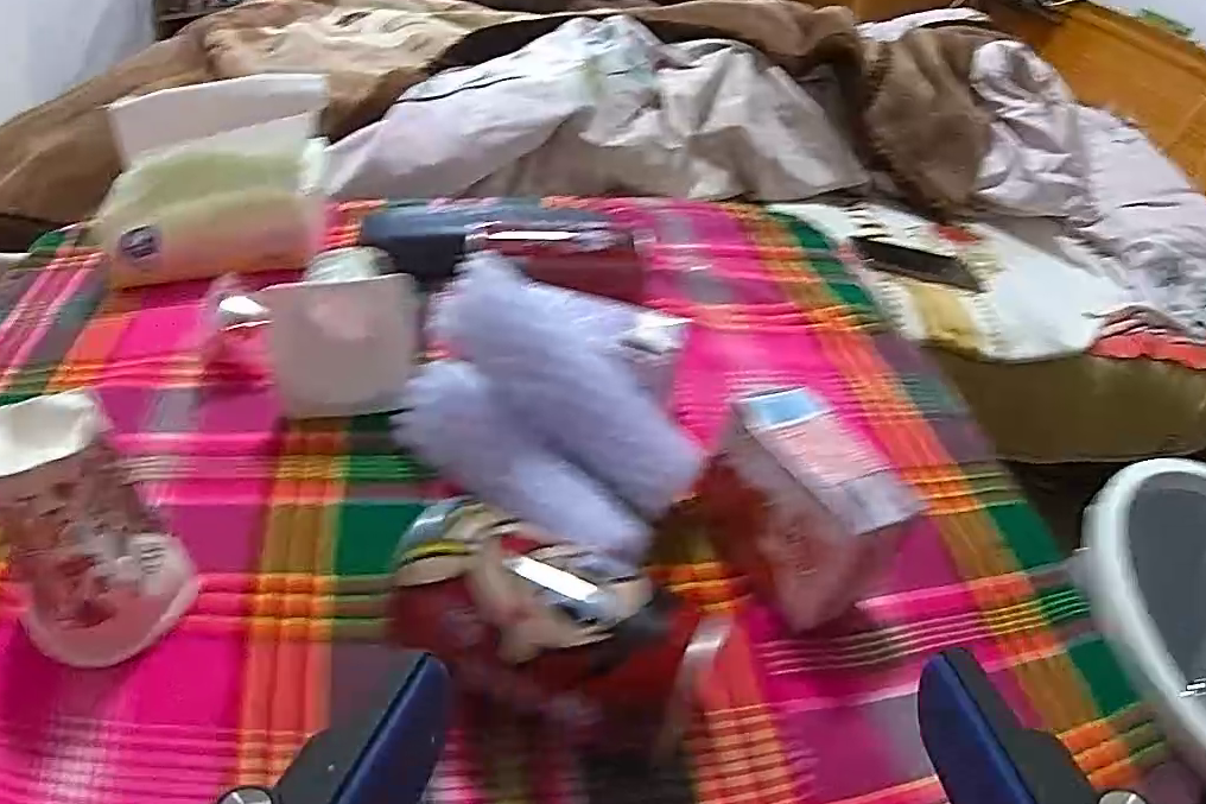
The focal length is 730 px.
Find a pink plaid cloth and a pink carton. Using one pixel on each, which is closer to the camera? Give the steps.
Pink plaid cloth: pixel (100, 715), depth ≈ 16.7 cm
Pink carton: pixel (812, 507), depth ≈ 22.9 cm
Compare the depths: 16.7 < 22.9
Answer: pink plaid cloth
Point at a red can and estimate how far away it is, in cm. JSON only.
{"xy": [539, 608], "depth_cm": 17.9}
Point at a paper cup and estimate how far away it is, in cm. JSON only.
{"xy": [82, 531], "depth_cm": 16.1}
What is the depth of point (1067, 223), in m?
1.050
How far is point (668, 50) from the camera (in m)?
0.763
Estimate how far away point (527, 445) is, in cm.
24.7
